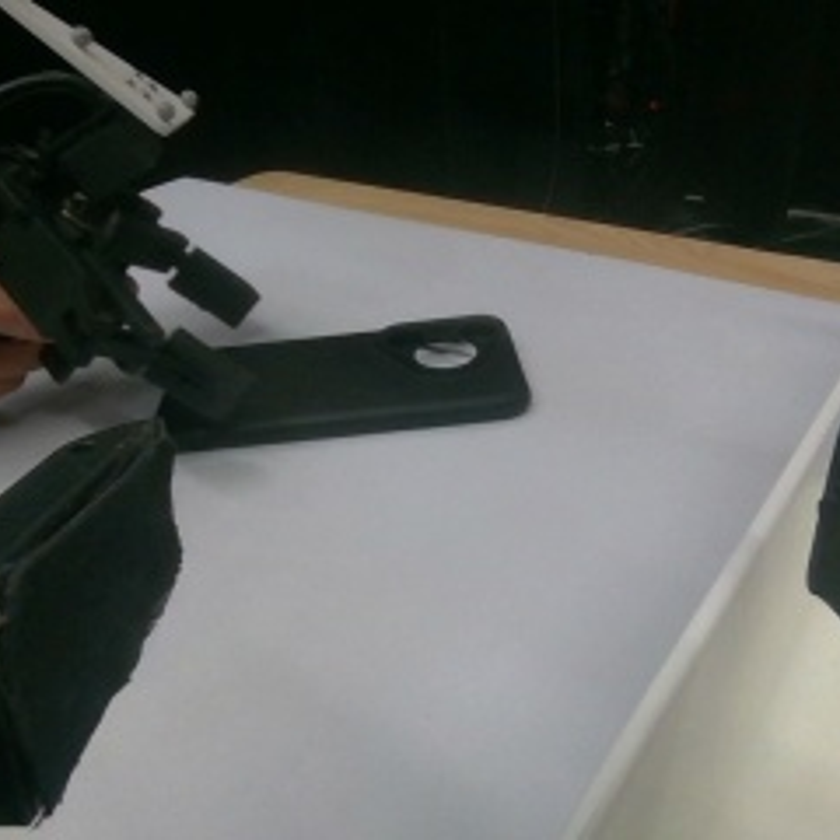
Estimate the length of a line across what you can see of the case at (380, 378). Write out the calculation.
Real span ≈ 16.2 cm
Edge pixels: (161, 401), (519, 364)
Span in pixels = √((519 - 161)² + (401 - 364)²) = 360 px
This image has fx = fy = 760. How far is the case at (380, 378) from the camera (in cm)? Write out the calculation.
Distance = focal length × real span / span in pixels = 760 × 16.2 / 360 = 34.2 cm
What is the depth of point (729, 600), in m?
0.119
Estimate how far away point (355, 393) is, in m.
0.332
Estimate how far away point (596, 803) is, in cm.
9.2
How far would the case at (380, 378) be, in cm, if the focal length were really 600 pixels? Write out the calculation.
Distance = focal length × real span / span in pixels = 600 × 16.2 / 360 = 27.0 cm
